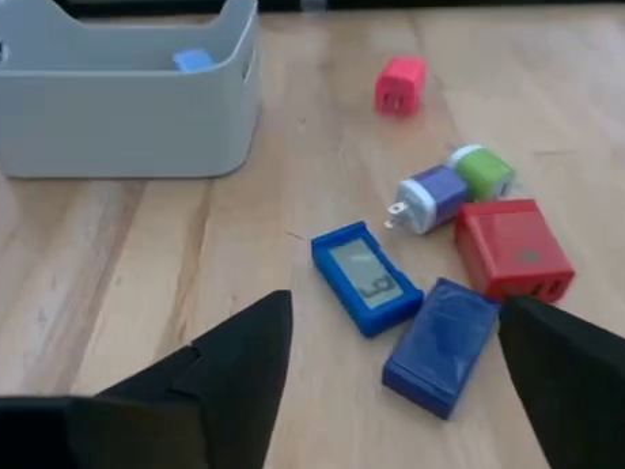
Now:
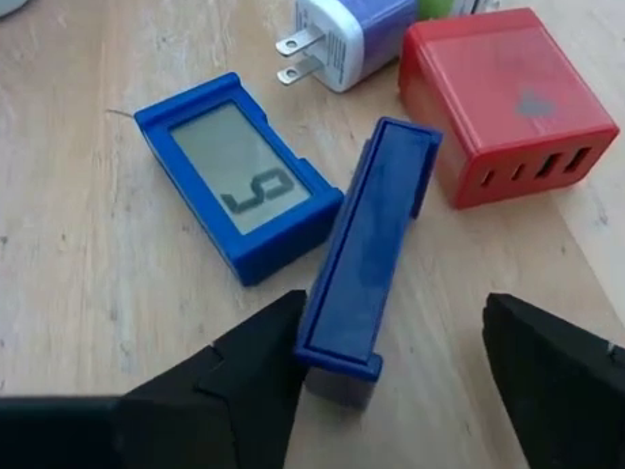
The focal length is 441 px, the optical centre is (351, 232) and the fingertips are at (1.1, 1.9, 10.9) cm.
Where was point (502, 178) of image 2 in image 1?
[509, 292]
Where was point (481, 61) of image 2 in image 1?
[502, 228]
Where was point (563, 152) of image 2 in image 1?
[544, 282]
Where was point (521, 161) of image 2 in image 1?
[519, 284]
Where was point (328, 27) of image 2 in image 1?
[416, 201]
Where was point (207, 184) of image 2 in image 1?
[349, 280]
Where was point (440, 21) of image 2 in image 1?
[481, 202]
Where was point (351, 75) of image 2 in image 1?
[427, 227]
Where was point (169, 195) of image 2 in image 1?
[321, 283]
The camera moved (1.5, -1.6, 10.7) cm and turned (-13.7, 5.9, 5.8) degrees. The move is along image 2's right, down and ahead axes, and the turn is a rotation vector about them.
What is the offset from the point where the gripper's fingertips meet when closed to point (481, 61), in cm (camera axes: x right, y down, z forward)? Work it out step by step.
Match in image 1: (502, 228)
Lens distortion: small
Without the rotation = (502, 228) rotated by (13.7, -5.9, -5.8) degrees = (450, 109)
Disparity in y = 109 − 61 = 48 px
Pixels from centre = 109 − 232 = -123 px
Depth = (focal length × move down − pixels from centre × move ahead) / disparity = (441 × (-1.6) − (-123) × 10.7) / 48 = (-705.6 − (-1316.1)) / 48 = 610.5 / 48 = 12.7 cm
Right of the camera = (x − centre x) × depth / focal length = (481 − 351) × 12.7 / 441 = 3.7 cm
Down from the camera = (y − centre y) × depth / focal length = (61 − 232) × 12.7 / 441 = -4.9 cm
From the fingertips = (right, down, depth) − fingertips = (3.7, -4.9, 12.7) − (1.1, 1.9, 10.9) = (2.6, -6.8, 1.8) cm
Between the fingers? no
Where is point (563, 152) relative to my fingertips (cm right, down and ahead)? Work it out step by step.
Match in image 1: (544, 282)
Lens distortion: small
Without the rotation = (544, 282) rotated by (13.7, -5.9, -5.8) degrees = (492, 159)
Disparity in x = 492 − 563 = -71 px
Pixels from centre = 492 − 351 = 141 px
Depth = (focal length × move right − pixels from centre × move ahead) / disparity = (441 × 1.5 − 141 × 10.7) / (-71) = (661.5 − 1508.7) / (-71) = -847.2 / (-71) = 11.9 cm
Right of the camera = (x − centre x) × depth / focal length = (563 − 351) × 11.9 / 441 = 5.7 cm
Down from the camera = (y − centre y) × depth / focal length = (152 − 232) × 11.9 / 441 = -2.2 cm
From the fingertips = (right, down, depth) − fingertips = (5.7, -2.2, 11.9) − (1.1, 1.9, 10.9) = (4.6, -4.1, 1.0) cm
Between the fingers? no
